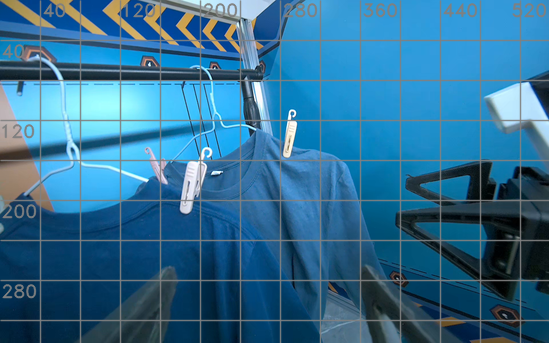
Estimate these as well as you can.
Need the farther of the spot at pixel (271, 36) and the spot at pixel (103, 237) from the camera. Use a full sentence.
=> Ranking the spot at pixel (271, 36) and the spot at pixel (103, 237) by depth, the farther comes out as the spot at pixel (271, 36).
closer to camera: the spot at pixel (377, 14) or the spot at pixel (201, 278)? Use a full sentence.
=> For the spot at pixel (377, 14) versus the spot at pixel (201, 278), closer to the camera is the spot at pixel (201, 278).
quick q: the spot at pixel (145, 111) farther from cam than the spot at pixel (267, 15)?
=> No
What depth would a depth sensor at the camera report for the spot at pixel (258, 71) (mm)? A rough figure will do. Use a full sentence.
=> The depth at the spot at pixel (258, 71) is 411 millimeters.
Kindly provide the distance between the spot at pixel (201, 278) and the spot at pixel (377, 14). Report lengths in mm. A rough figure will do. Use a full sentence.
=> The estimated distance from the spot at pixel (377, 14) to the spot at pixel (201, 278) is 598 millimeters.
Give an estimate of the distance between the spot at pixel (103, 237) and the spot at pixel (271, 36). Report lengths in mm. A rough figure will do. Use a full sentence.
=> The real-world distance between the spot at pixel (103, 237) and the spot at pixel (271, 36) is approximately 676 millimeters.
